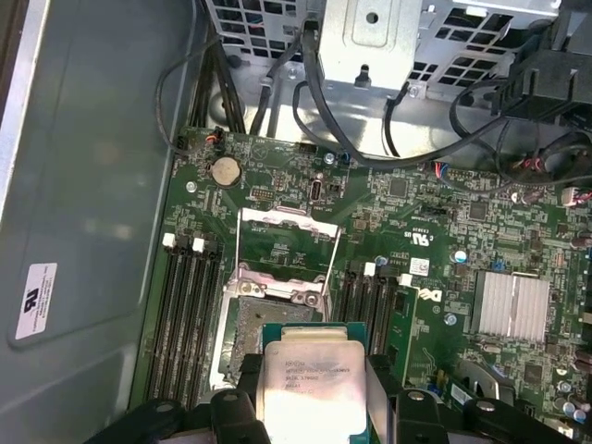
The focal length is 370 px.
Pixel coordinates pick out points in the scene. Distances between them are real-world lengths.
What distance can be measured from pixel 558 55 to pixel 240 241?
214 millimetres

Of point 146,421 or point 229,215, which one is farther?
point 229,215

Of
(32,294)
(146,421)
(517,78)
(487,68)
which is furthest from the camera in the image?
(487,68)

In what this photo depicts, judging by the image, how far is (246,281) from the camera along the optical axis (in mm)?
253

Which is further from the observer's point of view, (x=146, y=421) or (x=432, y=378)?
(x=432, y=378)

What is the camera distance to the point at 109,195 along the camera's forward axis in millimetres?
189

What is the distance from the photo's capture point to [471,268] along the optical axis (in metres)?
0.256

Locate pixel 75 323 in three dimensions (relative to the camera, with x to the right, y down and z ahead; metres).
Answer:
(-0.108, 0.048, 0.180)

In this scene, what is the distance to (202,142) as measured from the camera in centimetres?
26.6

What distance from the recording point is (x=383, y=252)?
10.15 inches

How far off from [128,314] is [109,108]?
5.16 inches

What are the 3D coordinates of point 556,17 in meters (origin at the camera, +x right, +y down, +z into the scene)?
(0.136, -0.108, 0.188)

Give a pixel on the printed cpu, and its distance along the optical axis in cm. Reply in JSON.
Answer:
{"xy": [310, 388], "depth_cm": 15.2}

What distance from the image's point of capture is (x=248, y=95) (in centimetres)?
28.6

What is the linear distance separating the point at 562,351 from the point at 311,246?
187mm

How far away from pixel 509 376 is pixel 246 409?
0.225 metres

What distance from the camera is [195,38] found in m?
0.268

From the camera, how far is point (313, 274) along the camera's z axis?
25.8 centimetres
